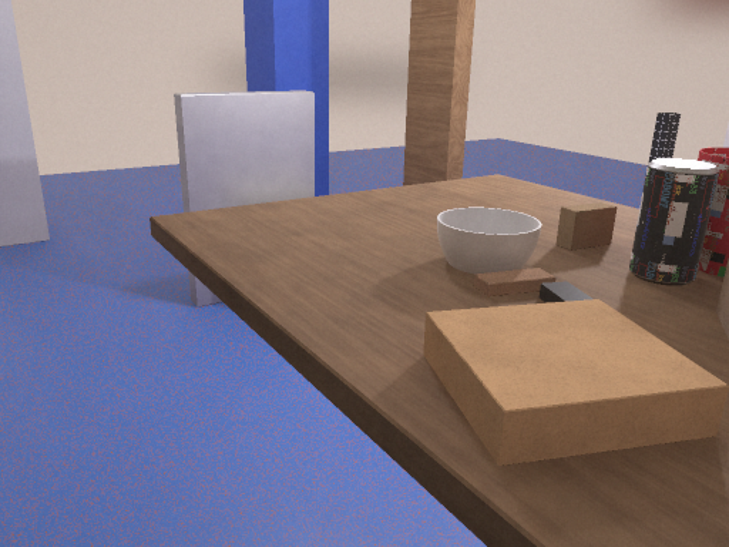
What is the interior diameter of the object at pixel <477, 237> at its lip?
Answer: Approx. 0.108 m.
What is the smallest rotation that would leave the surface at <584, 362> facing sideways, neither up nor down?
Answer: Approx. 90°.
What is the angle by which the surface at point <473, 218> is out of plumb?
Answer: Approx. 7°.
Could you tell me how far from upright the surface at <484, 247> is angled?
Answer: Approx. 9°.
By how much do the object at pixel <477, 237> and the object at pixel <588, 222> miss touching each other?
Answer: Approx. 0.068 m.
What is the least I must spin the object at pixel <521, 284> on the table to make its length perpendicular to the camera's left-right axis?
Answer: Approx. 71°.
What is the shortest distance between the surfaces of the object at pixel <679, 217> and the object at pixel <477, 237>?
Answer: Approx. 0.099 m.
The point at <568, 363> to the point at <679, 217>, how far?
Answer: Approx. 0.304 m.
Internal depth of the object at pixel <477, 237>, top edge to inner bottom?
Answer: Approx. 0.047 m.
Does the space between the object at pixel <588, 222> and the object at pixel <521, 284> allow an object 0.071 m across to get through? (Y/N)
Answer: Y.
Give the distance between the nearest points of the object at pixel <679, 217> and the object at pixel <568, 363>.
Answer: Approx. 0.174 m.
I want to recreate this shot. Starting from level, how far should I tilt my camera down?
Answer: Approx. 20°.
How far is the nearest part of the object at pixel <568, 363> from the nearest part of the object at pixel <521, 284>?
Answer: Approx. 0.104 m.
